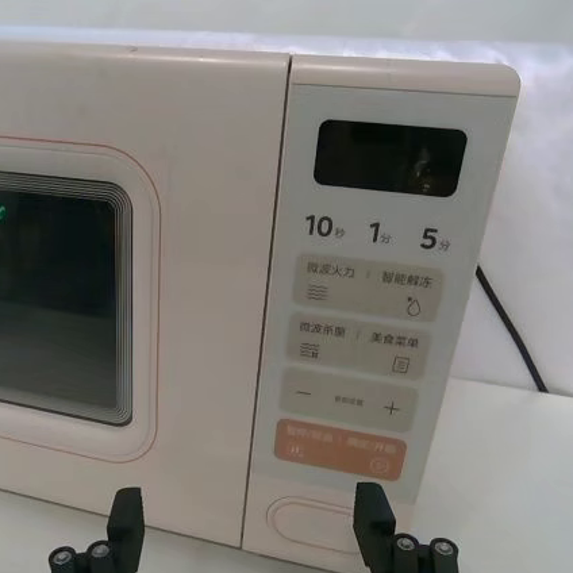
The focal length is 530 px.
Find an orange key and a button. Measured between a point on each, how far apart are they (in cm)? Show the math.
Orange key: pixel (338, 449), depth: about 23.7 cm
Button: pixel (325, 525), depth: about 25.4 cm
Offset across the image: about 4.0 cm
Depth offset = 25.4 - 23.7 = 1.7 cm
Total distance = sqrt(offset across the image^2 + depth offset^2) = sqrt(4.0^2 + 1.7^2) = 4.3 cm
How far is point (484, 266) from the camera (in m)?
0.474
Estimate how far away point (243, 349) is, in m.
0.232
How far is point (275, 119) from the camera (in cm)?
19.5
